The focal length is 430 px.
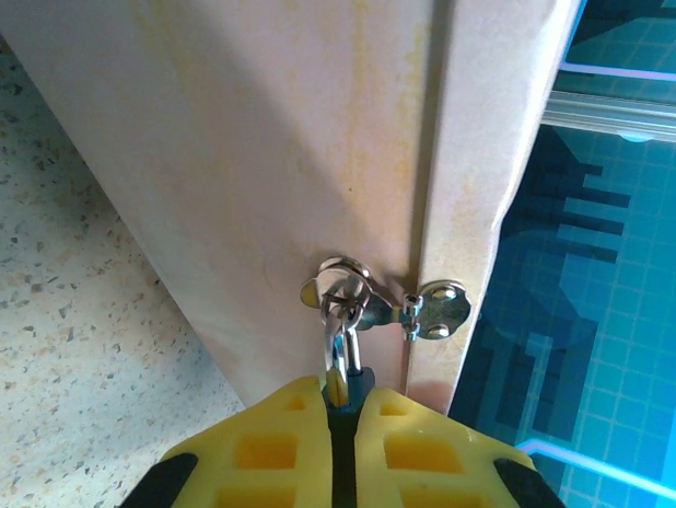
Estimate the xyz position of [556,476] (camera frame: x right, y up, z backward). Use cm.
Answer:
(30.7, -31.3, -59.4)

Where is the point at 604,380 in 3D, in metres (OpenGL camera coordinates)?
(0.377, -0.179, -0.597)

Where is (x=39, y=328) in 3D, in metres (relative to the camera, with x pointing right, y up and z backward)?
(-0.087, -0.022, -0.123)

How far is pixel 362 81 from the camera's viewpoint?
64 mm

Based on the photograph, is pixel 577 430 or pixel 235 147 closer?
pixel 235 147

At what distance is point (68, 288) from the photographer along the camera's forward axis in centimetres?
12.8

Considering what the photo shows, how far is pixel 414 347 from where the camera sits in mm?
110

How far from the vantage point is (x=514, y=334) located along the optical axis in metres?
0.640

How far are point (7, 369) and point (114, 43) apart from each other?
9.6 centimetres

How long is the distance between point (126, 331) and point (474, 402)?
594 millimetres

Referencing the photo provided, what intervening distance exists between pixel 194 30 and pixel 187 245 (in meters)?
0.061

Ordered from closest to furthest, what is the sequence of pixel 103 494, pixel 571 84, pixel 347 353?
1. pixel 347 353
2. pixel 103 494
3. pixel 571 84

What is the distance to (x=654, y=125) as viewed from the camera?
0.615m

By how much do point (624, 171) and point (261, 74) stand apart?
726 millimetres

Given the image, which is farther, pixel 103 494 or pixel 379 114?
pixel 103 494

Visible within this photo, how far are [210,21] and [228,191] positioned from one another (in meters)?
0.035

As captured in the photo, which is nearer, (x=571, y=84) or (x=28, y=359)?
(x=28, y=359)

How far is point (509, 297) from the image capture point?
651 millimetres

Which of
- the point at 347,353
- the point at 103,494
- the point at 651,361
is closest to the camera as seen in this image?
the point at 347,353

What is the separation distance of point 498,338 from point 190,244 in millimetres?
616

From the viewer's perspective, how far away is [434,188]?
0.235 feet

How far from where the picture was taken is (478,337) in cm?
65.3

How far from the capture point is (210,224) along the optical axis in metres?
0.104
